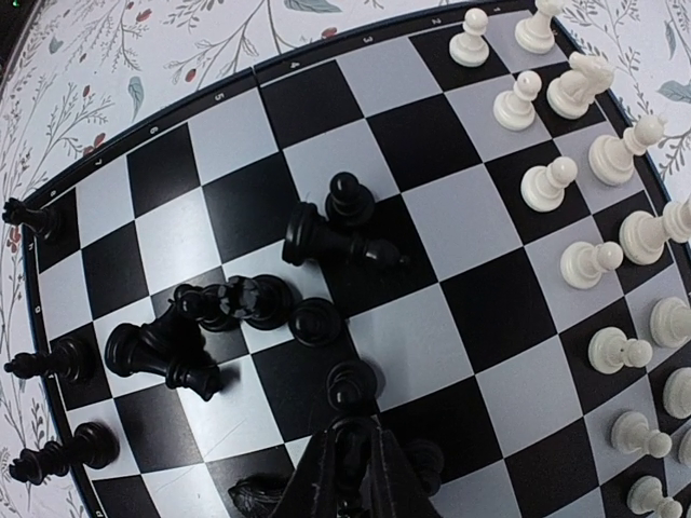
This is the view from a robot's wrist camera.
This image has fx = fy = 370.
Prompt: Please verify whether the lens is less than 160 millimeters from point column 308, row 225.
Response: Yes.

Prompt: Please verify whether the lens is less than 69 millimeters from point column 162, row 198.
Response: No.

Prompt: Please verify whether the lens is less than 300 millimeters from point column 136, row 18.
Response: Yes.

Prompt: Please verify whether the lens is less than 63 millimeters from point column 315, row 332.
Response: No.

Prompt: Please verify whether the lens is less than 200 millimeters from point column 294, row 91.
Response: Yes.

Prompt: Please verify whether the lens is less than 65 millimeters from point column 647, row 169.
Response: No.

